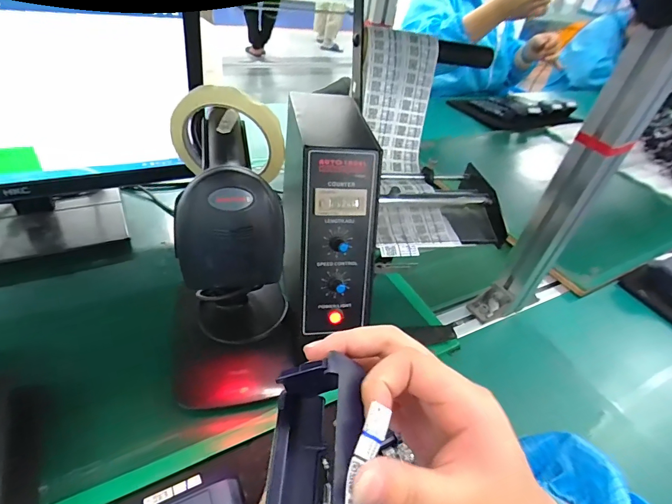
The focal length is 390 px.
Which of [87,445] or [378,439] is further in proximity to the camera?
[87,445]

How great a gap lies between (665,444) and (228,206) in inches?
40.56

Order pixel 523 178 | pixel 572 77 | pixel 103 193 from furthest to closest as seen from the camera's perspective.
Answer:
pixel 572 77 > pixel 523 178 > pixel 103 193

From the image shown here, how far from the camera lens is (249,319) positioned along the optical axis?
1.427ft

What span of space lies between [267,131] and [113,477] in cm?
31.7

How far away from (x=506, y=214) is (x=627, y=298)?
0.686m

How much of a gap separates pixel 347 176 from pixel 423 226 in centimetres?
10.7

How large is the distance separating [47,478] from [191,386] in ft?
0.408

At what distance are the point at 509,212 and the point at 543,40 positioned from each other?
0.513 metres

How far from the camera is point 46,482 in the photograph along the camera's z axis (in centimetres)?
31.3

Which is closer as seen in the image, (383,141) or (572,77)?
(383,141)

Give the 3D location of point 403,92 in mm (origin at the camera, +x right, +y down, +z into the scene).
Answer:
(74, -175, 428)

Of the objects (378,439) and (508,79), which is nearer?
(378,439)

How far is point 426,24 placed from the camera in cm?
107.2

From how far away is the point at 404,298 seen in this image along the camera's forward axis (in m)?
0.530

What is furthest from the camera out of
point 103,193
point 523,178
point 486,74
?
point 486,74

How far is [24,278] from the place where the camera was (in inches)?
20.49

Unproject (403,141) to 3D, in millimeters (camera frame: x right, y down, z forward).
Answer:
(79, -129, 452)

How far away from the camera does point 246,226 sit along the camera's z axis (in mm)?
248

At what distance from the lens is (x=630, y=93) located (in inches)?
13.47

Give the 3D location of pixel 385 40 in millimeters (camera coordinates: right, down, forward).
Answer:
(52, -223, 411)

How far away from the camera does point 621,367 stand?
2.471 ft

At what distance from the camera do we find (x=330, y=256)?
0.366 m
